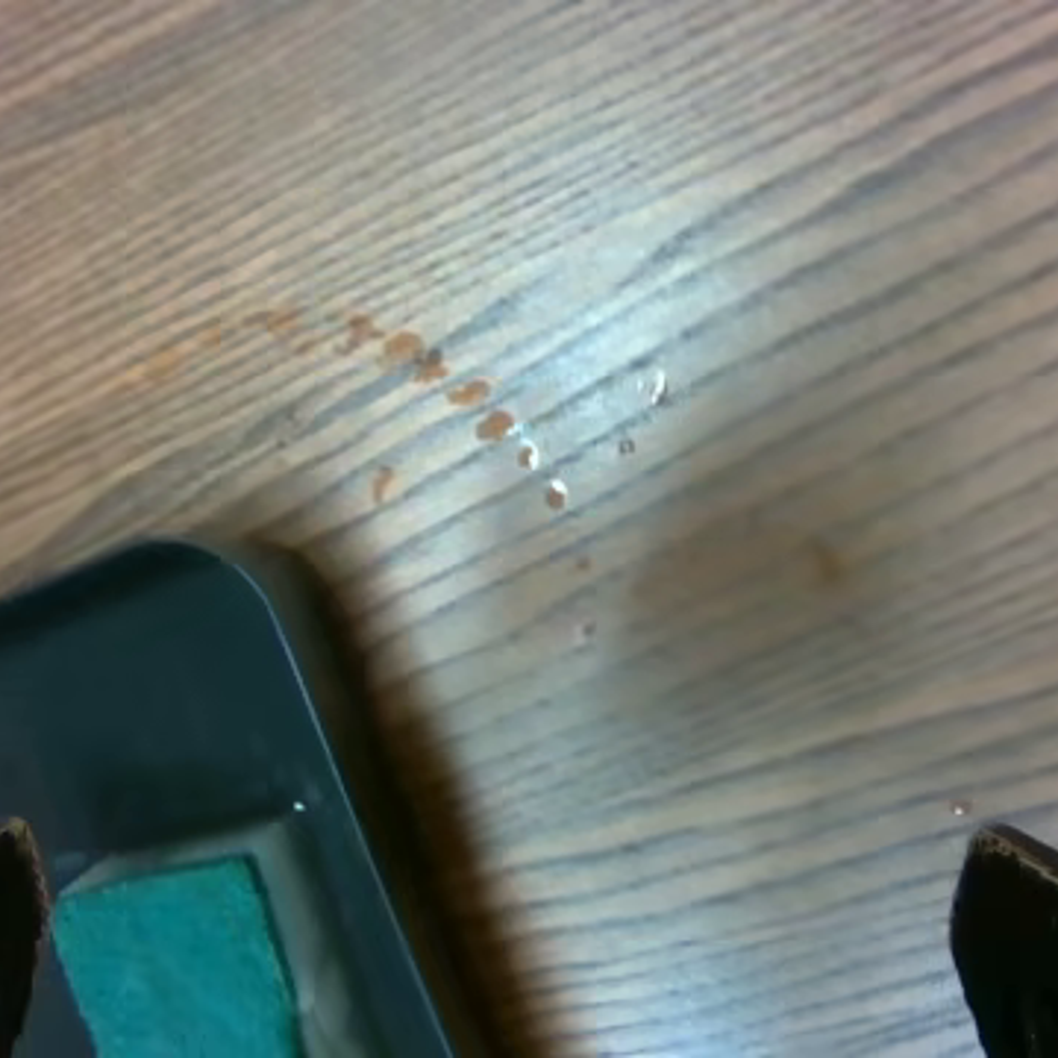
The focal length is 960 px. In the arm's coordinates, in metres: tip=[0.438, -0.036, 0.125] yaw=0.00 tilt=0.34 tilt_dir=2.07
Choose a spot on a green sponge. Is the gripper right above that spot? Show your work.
Green sponge: pixel (166, 936)
Going straight down, the gripper lands at: (589, 601)
Offset right in the picture ~ -0.094 m
Offset up in the picture ~ -0.077 m
Picture right, in the arm's axes = (cos(yaw), sin(yaw)) = (cos(0.00), sin(0.00)) = (1.000, 0.000)
Picture up, in the arm's axes = (-sin(yaw), cos(yaw)) = (0.000, 1.000)
Move = offset right * picture right + offset up * picture up = -0.094 * (1.000, 0.000) + (-0.077) * (0.000, 1.000) = (-0.094, -0.077) m
New position = tip + move = (0.438, -0.036) + (-0.094, -0.077) = (0.344, -0.113) m
Length of the move = sqrt((-0.094)**2 + (-0.077)**2) = 0.122 m
Lined up (within 0.02 m)? 0.122 >= 0.02, so no
